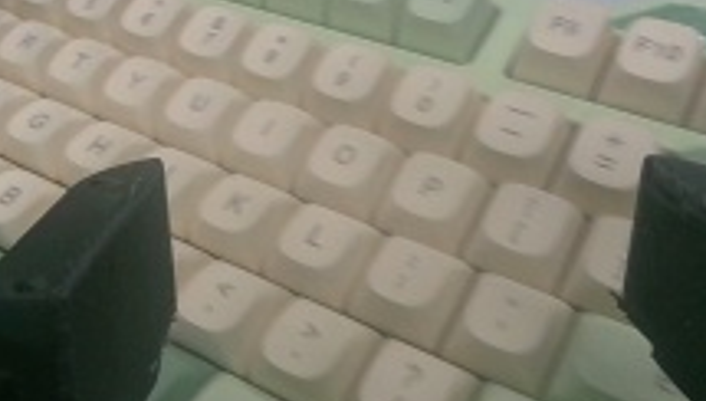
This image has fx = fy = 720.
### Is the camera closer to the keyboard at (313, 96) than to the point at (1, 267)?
No

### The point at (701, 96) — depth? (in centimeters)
About 13.9 cm

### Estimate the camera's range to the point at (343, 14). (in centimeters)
About 17.0 cm

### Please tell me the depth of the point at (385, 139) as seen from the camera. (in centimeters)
About 14.9 cm

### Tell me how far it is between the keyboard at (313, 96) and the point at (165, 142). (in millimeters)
About 35 mm

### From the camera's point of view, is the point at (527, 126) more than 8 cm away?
Yes

